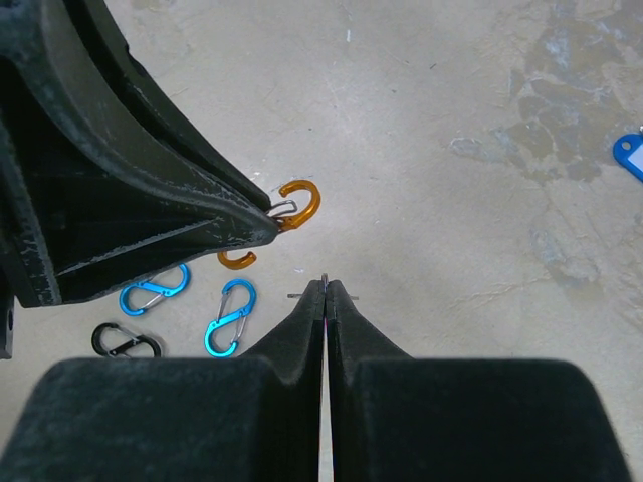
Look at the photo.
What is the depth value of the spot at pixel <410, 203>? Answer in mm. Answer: The spot at pixel <410, 203> sits about 254 mm away.
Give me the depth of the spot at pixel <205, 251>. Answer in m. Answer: Around 0.149 m.
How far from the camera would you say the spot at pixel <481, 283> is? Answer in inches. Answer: I'd say 9.5 in.
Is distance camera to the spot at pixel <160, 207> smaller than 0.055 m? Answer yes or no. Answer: No.
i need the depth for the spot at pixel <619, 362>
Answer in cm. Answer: About 22.6 cm.
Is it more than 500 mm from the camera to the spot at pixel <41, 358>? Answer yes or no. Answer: No.
